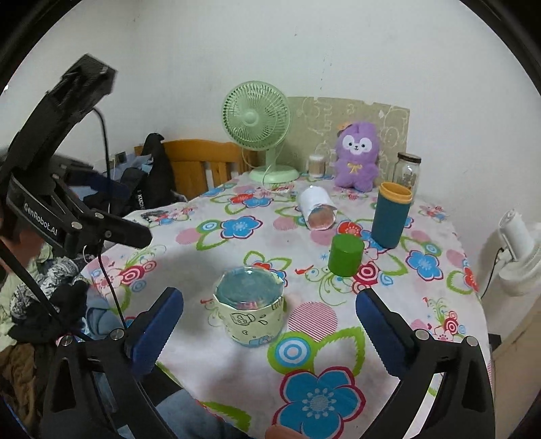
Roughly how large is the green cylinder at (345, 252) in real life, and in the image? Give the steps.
Actual span ≈ 6.5 cm
Edges: (340, 276), (350, 234)
Apparent span = √((350 − 340)² + (276 − 234)²) = 43 px
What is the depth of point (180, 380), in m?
0.16
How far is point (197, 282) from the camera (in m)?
0.29
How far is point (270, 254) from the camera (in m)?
0.35
